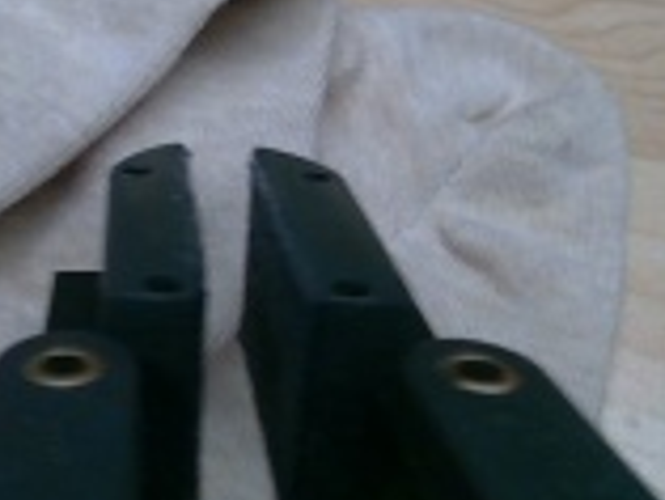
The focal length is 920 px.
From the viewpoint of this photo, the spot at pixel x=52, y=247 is 121 millimeters away.
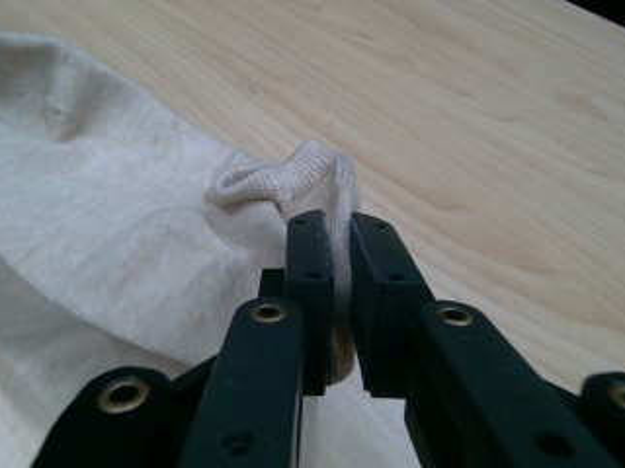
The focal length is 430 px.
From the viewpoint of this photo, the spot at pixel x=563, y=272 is 207 millimeters away.
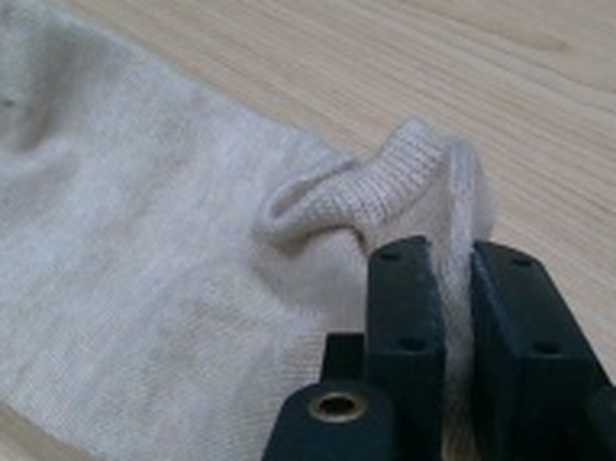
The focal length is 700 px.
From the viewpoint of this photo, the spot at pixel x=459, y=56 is 219 millimeters away.
